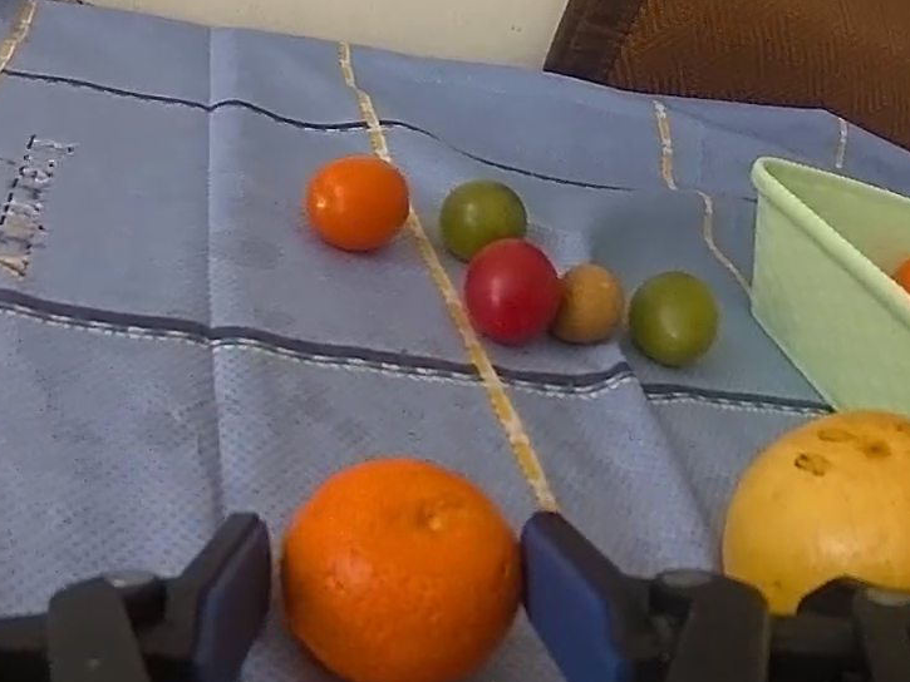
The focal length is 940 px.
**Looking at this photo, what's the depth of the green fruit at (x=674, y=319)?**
274 mm

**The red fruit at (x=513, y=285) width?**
27 mm

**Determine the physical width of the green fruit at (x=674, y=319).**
28 mm

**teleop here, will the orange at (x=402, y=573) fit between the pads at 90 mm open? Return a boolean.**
true

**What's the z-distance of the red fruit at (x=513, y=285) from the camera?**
254 mm

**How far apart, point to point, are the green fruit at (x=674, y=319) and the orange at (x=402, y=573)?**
167 mm

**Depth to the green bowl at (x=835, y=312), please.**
288 mm

